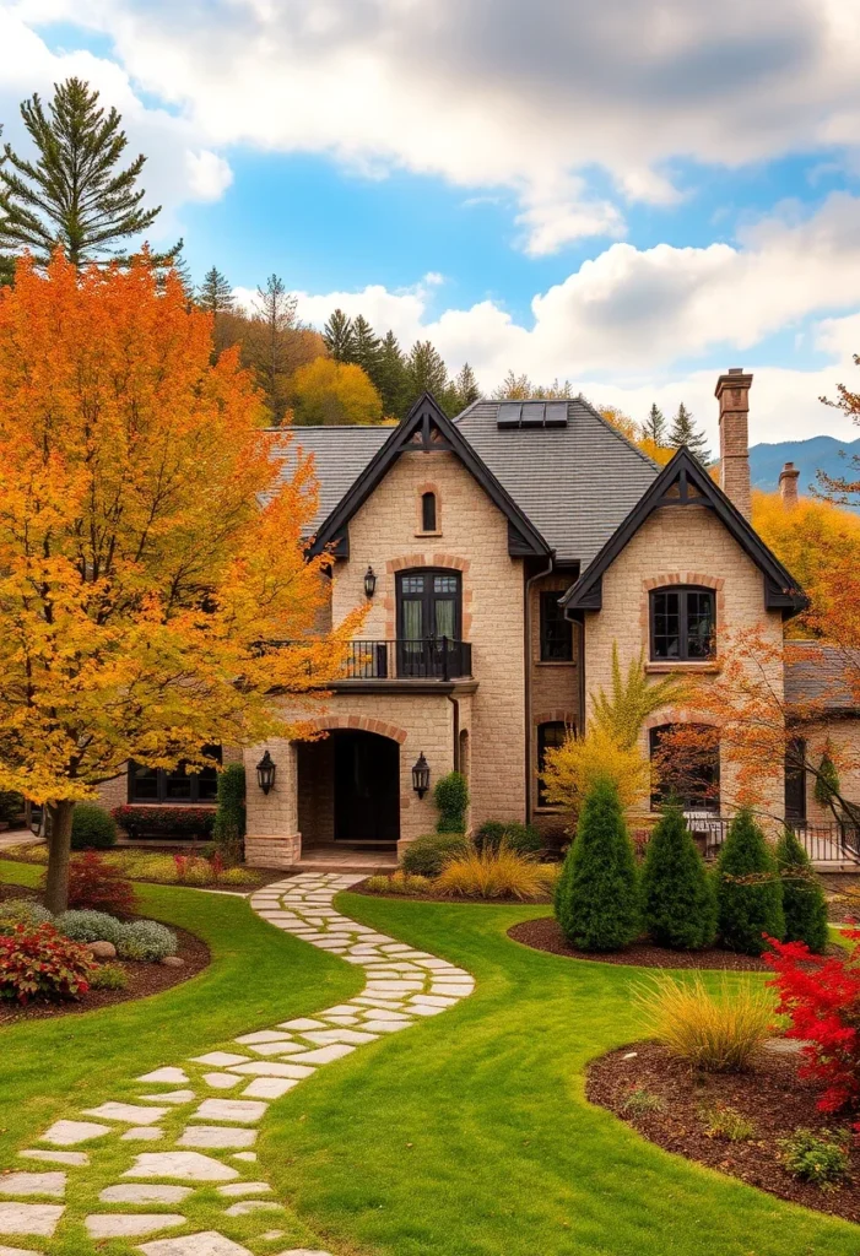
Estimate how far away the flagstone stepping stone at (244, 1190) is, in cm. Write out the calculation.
Endpoints: (216, 1192), (270, 1187)
True size: about 33.4 cm
Size in pixels = sqrt((270 - 216)^2 + (1192 - 1187)^2) = 54 px
Focal length: about 990 px
Depth = focal length * true size / size in pixels = 990 * 33.4 / 54 = 612.3 cm
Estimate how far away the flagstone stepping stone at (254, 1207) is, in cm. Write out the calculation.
Endpoints: (225, 1210), (282, 1205)
True size: about 33.6 cm
Size in pixels = sqrt((282 - 225)^2 + (1210 - 1205)^2) = 57 px
Depth = focal length * true size / size in pixels = 990 * 33.6 / 57 = 583.6 cm
